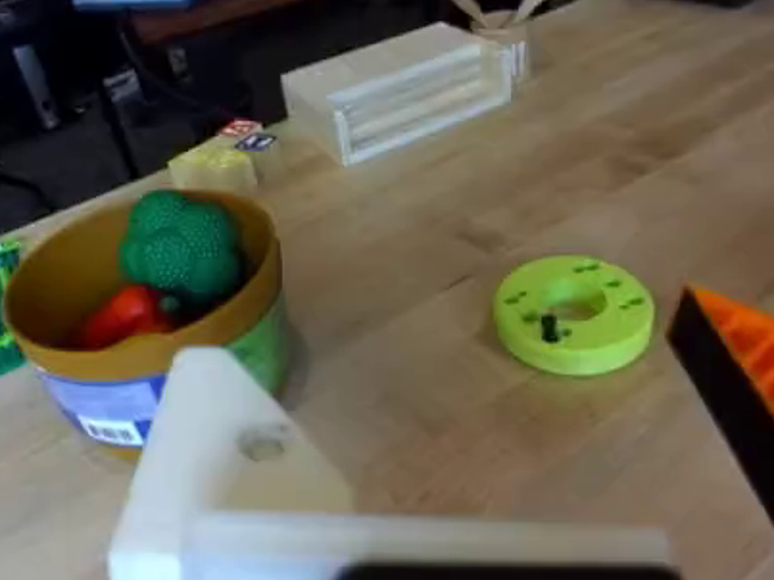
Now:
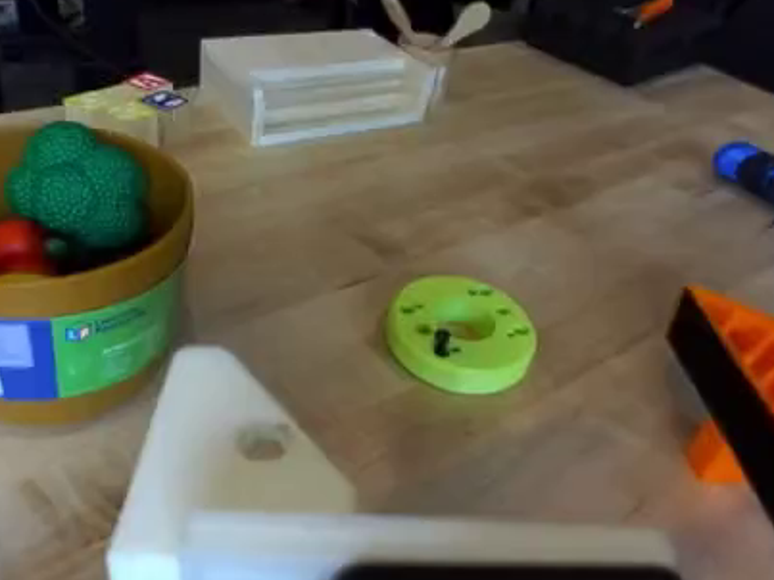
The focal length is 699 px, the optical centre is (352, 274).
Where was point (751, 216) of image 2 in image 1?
out of view
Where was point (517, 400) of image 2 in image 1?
[641, 374]
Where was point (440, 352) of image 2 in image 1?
[550, 337]
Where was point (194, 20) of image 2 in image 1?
[293, 45]
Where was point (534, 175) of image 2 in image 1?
[637, 130]
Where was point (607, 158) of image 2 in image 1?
[719, 93]
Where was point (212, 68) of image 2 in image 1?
[294, 100]
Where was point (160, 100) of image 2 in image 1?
[252, 143]
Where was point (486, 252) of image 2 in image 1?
[592, 223]
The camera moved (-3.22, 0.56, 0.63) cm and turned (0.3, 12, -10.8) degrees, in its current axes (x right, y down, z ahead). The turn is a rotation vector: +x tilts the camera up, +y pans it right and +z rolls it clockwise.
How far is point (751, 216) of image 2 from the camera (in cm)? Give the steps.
Same point in image 1: out of view, so can't triangulate
Depth by eye ≈ 63.5 cm
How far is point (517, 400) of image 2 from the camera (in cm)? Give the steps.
Same point in image 1: (641, 374)
Lens distortion: small
Corrected for the turn = (641, 374) rotated by (-0.3, -12, 10.8) degrees = (460, 408)
Disparity in x = 460 - 517 = -57 px
Pixels from centre = 460 - 352 = 108 px
Depth = (focal length * move right - pixels from centre * move ahead) / disparity = (699 * (-3.22) - 108 * 0.63) / (-57) = (-2250.78 - 68.04) / (-57) = -2318.82 / (-57) = 40.7 cm
